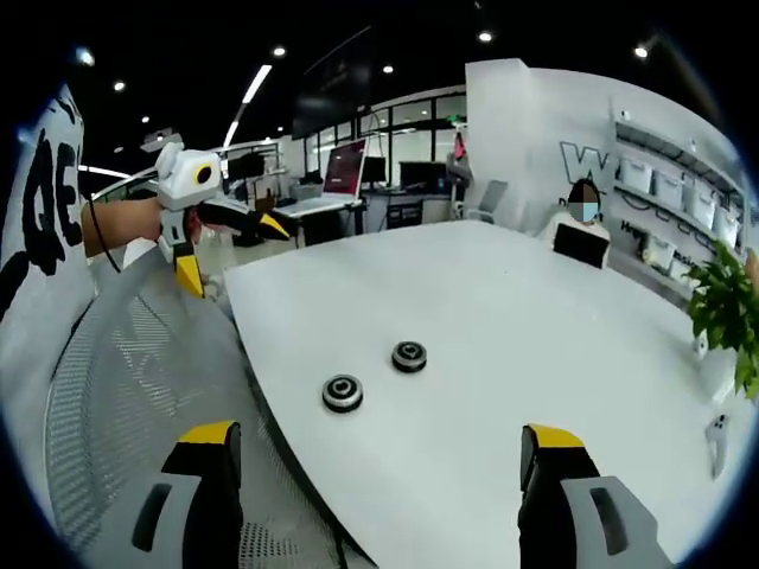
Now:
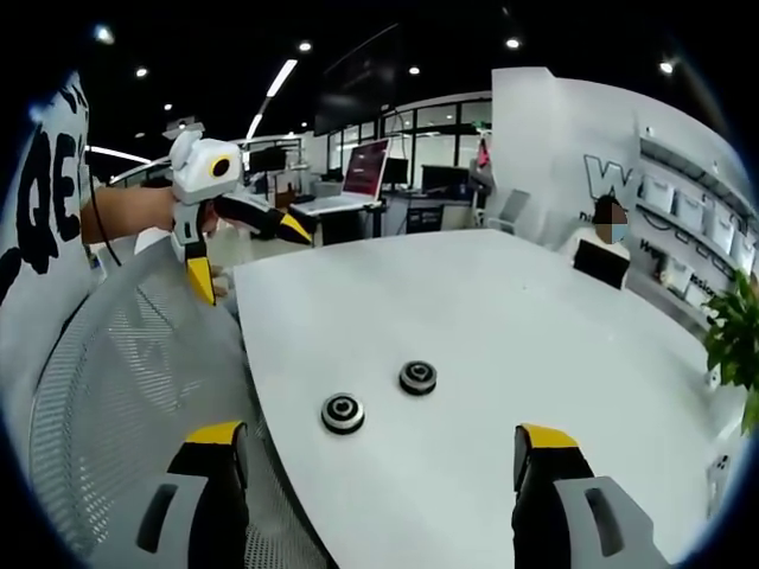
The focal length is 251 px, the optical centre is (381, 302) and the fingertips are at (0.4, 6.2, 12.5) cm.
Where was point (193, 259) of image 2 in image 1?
[182, 257]
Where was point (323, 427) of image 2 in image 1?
[324, 406]
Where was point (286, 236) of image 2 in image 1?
[266, 234]
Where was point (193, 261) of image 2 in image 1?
[182, 259]
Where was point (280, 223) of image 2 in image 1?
[260, 222]
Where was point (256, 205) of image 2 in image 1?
[237, 209]
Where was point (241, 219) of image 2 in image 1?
[223, 223]
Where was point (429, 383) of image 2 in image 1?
[420, 360]
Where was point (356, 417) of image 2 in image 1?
[355, 396]
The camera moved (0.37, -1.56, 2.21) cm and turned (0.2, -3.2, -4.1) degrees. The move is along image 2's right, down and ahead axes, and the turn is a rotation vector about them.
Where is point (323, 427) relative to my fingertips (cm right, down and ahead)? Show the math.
Match in image 1: (324, 406)
Lens distortion: too large to triangulate
Estimated depth ≈ 22.4 cm
Right of the camera ≈ -5.9 cm
Down from the camera ≈ 12.5 cm
From the fingertips = (right, down, depth) - fingertips = (-5.9, 12.5, 22.4) - (0.4, 6.2, 12.5) = (-6.3, 6.3, 9.9) cm
If I closed now, would that point be between the fingertips? no
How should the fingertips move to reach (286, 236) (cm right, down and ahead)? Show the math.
Match in image 1: (266, 234)
Lens distortion: too large to triangulate
Estimated depth ≈ 27.5 cm
Right of the camera ≈ -11.3 cm
Down from the camera ≈ -7.8 cm
From the fingertips = (right, down, depth) - fingertips = (-11.3, -7.8, 27.5) - (0.4, 6.2, 12.5) = (-11.7, -14.0, 15.0) cm
If I closed now, would that point be between the fingertips? no
